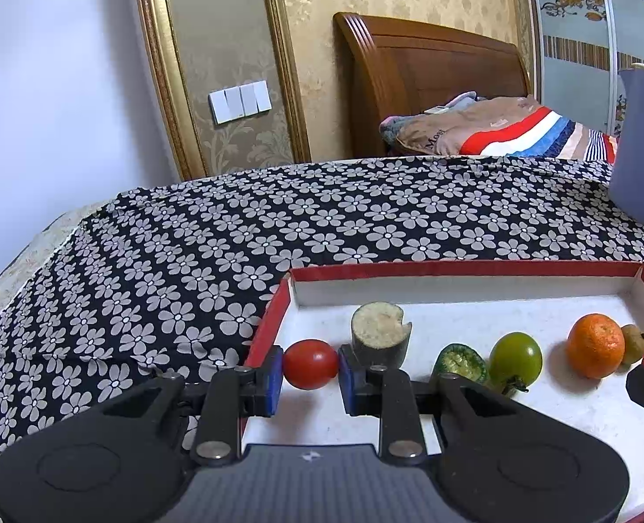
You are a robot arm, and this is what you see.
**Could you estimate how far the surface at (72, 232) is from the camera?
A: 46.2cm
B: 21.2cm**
A

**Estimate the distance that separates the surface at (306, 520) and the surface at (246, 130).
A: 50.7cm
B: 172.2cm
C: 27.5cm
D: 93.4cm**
D

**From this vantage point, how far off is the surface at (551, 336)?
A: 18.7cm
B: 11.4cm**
A

